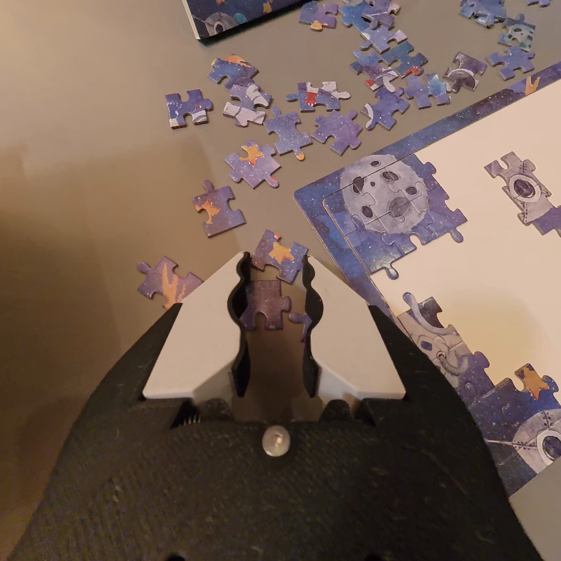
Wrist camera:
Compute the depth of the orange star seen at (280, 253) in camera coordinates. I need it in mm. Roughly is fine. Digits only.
156
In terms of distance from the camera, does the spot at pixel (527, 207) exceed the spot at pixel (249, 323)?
Yes.
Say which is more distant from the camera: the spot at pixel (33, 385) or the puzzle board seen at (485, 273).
puzzle board seen at (485, 273)
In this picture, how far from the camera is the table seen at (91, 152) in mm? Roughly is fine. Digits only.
168
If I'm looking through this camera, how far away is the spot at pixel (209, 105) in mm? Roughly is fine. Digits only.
179
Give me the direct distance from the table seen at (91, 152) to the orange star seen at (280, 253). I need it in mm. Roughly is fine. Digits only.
154
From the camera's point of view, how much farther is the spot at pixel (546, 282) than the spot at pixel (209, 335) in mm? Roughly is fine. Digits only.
77
